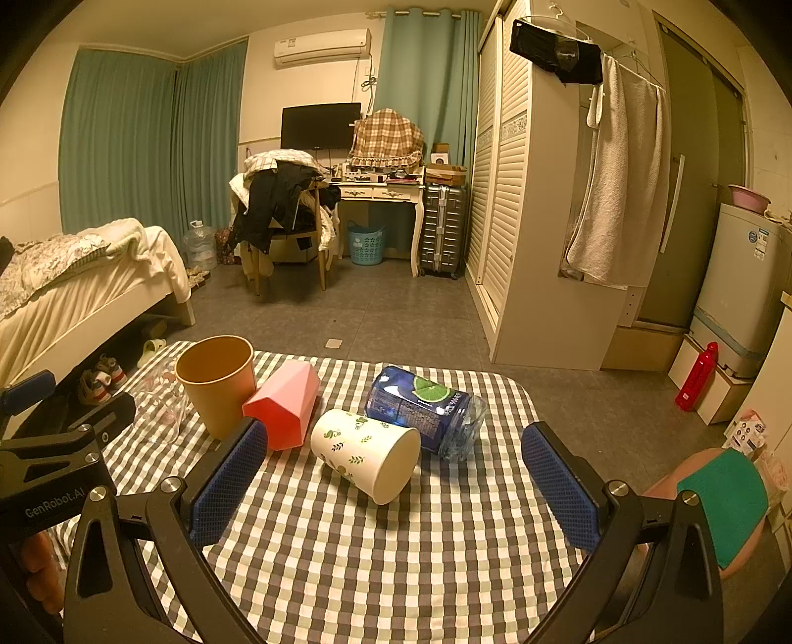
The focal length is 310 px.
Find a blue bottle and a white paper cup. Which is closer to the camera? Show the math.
Blue bottle: pixel (446, 416), depth ≈ 25.7 cm
White paper cup: pixel (375, 455), depth ≈ 21.7 cm
Depths: 21.7 < 25.7
Answer: white paper cup
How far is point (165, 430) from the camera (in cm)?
26.9
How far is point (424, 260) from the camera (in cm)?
229.7
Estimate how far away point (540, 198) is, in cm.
96.8
